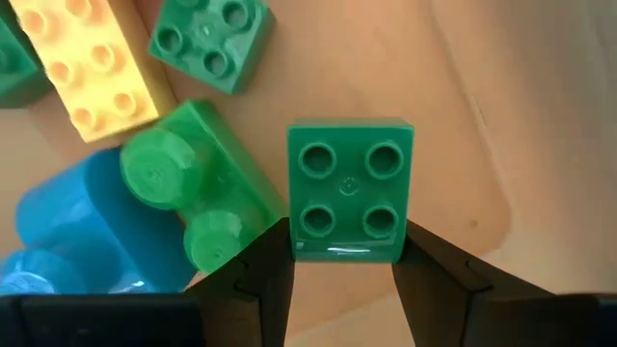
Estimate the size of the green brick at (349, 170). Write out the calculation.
Actual size ≈ 3.8 cm
Edges: (349, 261), (350, 121)
Size in the image = √((350 − 349)² + (261 − 121)²) = 140 px
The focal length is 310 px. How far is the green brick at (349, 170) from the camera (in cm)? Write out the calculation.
Depth = focal length × actual size / size in the image = 310 × 3.8 / 140 = 8.4 cm
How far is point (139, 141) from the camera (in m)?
0.094
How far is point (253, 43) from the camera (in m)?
0.100
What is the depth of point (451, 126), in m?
0.124
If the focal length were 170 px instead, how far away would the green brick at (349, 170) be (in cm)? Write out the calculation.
Depth = focal length × actual size / size in the image = 170 × 3.8 / 140 = 4.6 cm
